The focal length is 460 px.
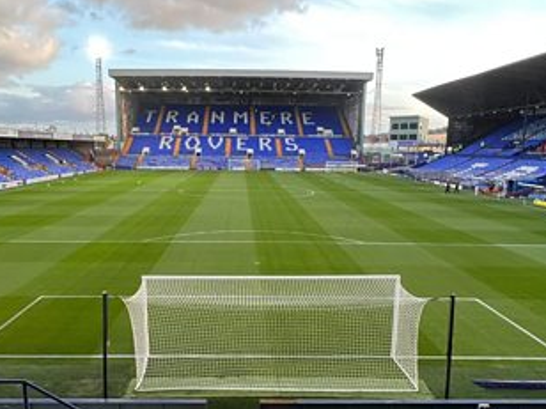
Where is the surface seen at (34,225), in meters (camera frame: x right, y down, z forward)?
(-13.50, 1.17, 25.47)

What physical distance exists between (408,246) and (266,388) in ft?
45.9

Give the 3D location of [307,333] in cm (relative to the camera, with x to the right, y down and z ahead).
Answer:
(86, 337, 1256)

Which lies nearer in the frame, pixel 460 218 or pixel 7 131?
pixel 460 218

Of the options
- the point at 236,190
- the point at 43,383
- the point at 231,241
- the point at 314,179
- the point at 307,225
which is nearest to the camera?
the point at 43,383

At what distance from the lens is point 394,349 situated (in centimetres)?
1143

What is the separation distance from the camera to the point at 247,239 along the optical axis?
22.8 meters

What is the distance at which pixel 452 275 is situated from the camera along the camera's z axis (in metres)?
17.9

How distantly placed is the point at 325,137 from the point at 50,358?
71676 millimetres

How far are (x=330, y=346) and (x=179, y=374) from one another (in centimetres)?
380

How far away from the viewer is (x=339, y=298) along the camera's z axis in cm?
1503

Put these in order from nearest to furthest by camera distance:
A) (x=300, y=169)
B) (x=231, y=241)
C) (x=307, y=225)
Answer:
1. (x=231, y=241)
2. (x=307, y=225)
3. (x=300, y=169)

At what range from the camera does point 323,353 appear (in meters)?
11.6

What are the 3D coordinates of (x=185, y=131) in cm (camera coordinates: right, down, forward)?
(-1524, -1257, 7780)

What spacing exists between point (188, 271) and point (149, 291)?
2435 millimetres

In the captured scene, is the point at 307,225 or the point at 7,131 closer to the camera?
the point at 307,225

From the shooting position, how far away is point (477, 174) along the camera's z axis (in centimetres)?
5327

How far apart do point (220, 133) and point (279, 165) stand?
41.6 feet

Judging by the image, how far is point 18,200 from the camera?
1384 inches

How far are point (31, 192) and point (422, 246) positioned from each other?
3470 cm

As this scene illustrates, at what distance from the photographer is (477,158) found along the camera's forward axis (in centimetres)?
6160

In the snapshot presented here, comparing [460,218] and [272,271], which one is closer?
[272,271]

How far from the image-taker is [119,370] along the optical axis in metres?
10.4
